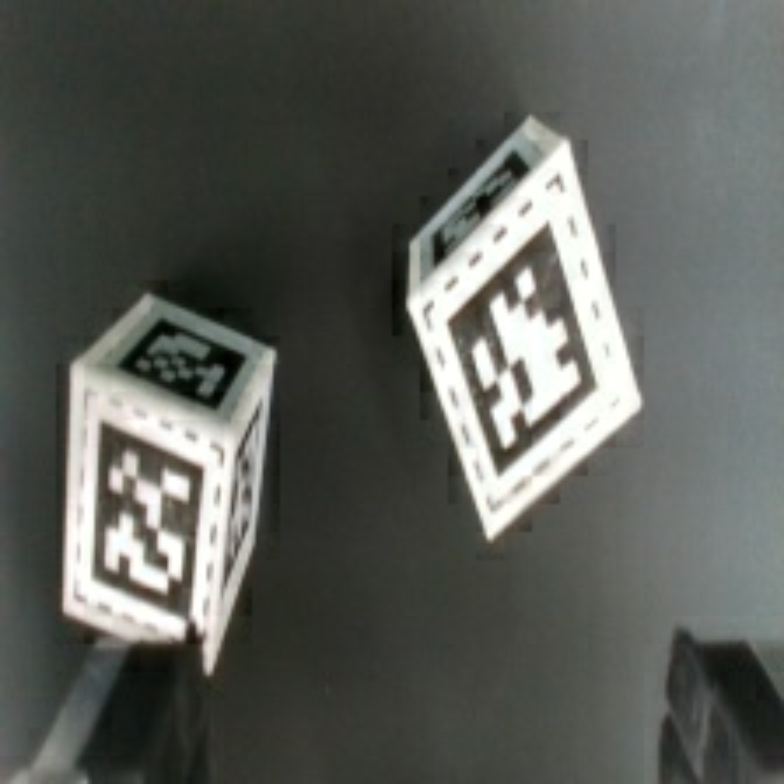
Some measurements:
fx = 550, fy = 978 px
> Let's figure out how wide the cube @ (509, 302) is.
Best guess: 1.3 in.
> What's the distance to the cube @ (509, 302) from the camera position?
Roughly 3.8 in from the viewpoint.
